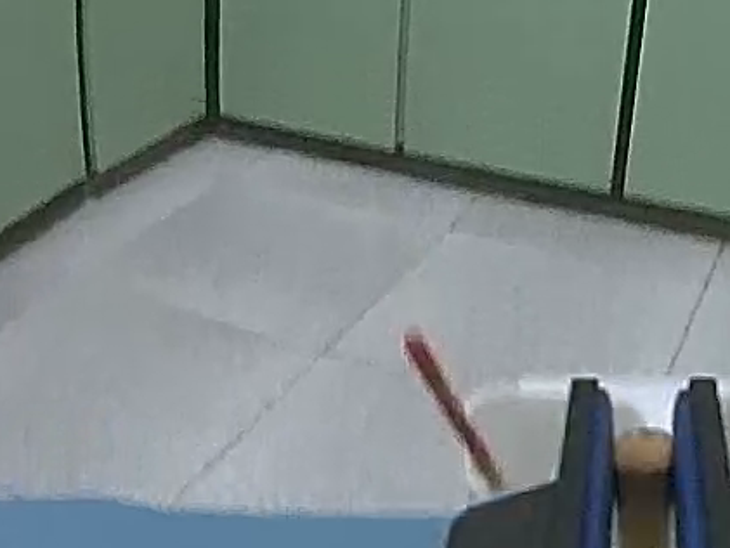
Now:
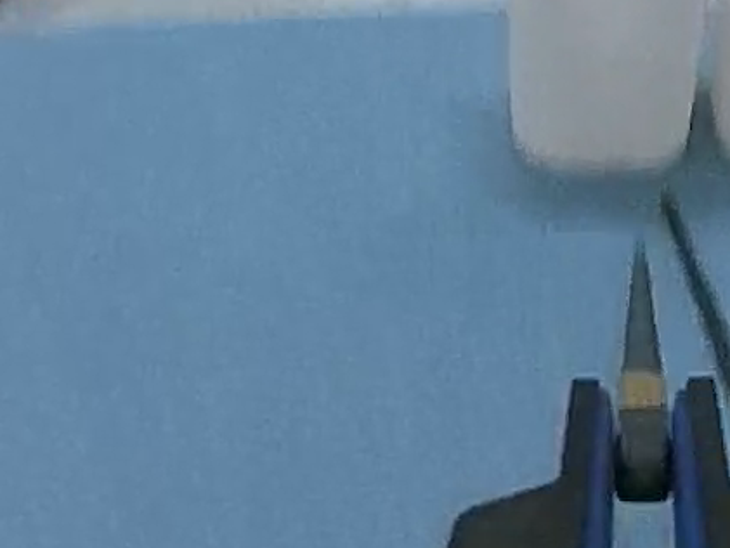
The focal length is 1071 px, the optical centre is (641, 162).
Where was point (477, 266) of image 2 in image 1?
out of view
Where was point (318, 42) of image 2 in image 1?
out of view
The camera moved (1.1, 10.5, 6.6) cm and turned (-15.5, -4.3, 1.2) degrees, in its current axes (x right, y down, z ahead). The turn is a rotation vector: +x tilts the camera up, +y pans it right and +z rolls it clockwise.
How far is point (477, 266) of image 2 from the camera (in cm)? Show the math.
In image 1: out of view, so can't triangulate
Depth by eye ≈ 34.2 cm
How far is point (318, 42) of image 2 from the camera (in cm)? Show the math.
In image 1: out of view, so can't triangulate
Depth by eye ≈ 44.5 cm
